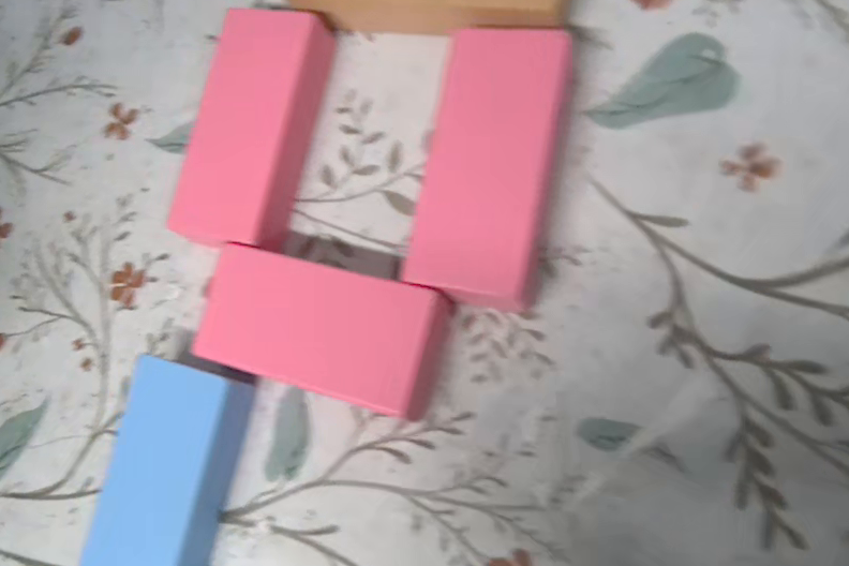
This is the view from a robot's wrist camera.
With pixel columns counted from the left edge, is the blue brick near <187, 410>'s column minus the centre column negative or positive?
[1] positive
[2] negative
2
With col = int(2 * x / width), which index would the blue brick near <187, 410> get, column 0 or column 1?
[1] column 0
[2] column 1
1
